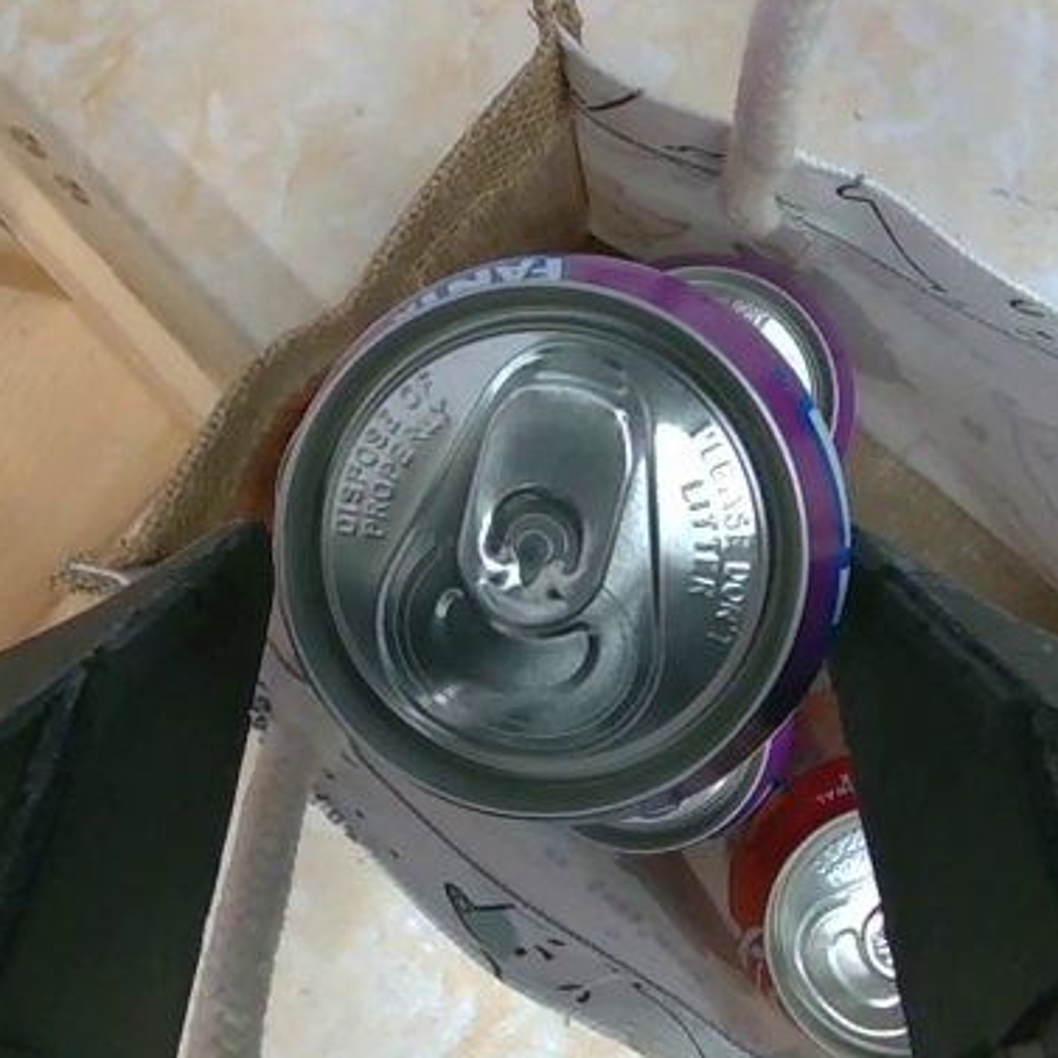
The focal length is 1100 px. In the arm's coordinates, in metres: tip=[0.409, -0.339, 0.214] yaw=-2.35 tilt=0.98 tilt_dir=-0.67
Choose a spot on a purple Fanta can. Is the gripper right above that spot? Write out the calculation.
Purple Fanta can: at (565, 512)
Spot straight below the gripper: (545, 555)
Offset right in the picture ~ 0.007 m
Offset up in the picture ~ 0.006 m
Picture right, in the arm's axes = (cos(yaw), sin(yaw)) = (cos(-2.35), sin(-2.35)) = (-0.703, -0.711)
Picture up, in the arm's axes = (-sin(yaw), cos(yaw)) = (0.711, -0.703)
Move = offset right * picture right + offset up * picture up = 0.007 * (-0.703, -0.711) + 0.006 * (0.711, -0.703) = (-0.001, -0.009) m
New position = tip + move = (0.409, -0.339) + (-0.001, -0.009) = (0.408, -0.348) m
Distance to move = sqrt((-0.001)**2 + (-0.009)**2) = 0.009 m
Lined up (within 0.02 m)? 0.009 < 0.02, so yes
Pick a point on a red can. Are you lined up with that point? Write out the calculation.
Red can: at (820, 792)
Spot straight below the gripper: (545, 555)
Offset right in the picture ~ 0.041 m
Offset up in the picture ~ -0.050 m
Picture right, in the arm's axes = (cos(yaw), sin(yaw)) = (cos(-2.35), sin(-2.35)) = (-0.703, -0.711)
Picture up, in the arm's axes = (-sin(yaw), cos(yaw)) = (0.711, -0.703)
Move = offset right * picture right + offset up * picture up = 0.041 * (-0.703, -0.711) + (-0.050) * (0.711, -0.703) = (-0.064, 0.006) m
New position = tip + move = (0.409, -0.339) + (-0.064, 0.006) = (0.345, -0.333) m
Distance to move = sqrt((-0.064)**2 + 0.006**2) = 0.064 m
Lined up (within 0.02 m)? 0.064 >= 0.02, so no
